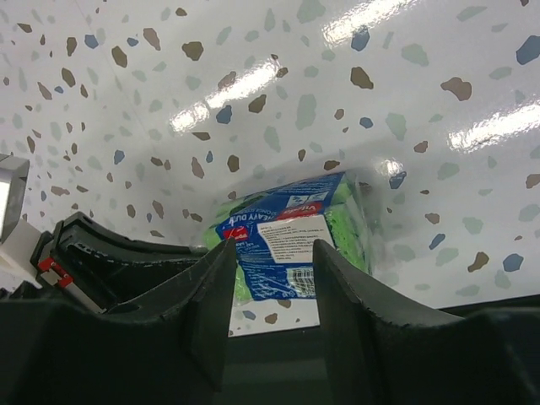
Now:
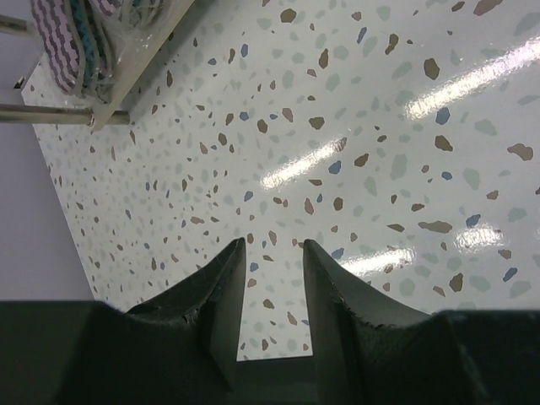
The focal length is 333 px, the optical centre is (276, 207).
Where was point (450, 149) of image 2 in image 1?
[371, 87]
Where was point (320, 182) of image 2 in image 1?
[207, 136]
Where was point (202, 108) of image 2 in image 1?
[29, 29]
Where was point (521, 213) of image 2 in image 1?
[452, 168]
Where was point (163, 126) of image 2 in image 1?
out of view
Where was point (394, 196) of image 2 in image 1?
[302, 151]
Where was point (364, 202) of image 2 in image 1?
[265, 161]
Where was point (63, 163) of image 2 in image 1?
out of view
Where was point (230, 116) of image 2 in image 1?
[72, 41]
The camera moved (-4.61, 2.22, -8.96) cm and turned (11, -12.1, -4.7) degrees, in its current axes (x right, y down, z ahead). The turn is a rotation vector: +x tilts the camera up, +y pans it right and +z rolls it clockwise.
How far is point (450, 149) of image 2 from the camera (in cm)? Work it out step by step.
Same point in image 1: (371, 87)
Lens distortion: small
Corrected for the turn = (371, 87) rotated by (-11, 12.1, 4.7) degrees = (454, 159)
Disparity in y = 159 - 149 = 10 px
Pixels from centre = 159 - 207 = -48 px
Depth = (focal length * move down - pixels from centre * move ahead) / disparity = (333 * 2.22 - (-48) * (-8.96)) / 10 = (739.26 - 430.08) / 10 = 309.18 / 10 = 30.9 cm
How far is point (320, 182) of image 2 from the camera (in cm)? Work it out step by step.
Same point in image 1: (207, 136)
Lens distortion: small
Corrected for the turn = (207, 136) rotated by (-11, 12.1, 4.7) degrees = (282, 200)
Disparity in x = 282 - 320 = -38 px
Pixels from centre = 282 - 276 = 6 px
Depth = (focal length * move right - pixels from centre * move ahead) / disparity = (333 * (-4.61) - 6 * (-8.96)) / (-38) = (-1535.13 - (-53.76)) / (-38) = -1481.37 / (-38) = 39.0 cm
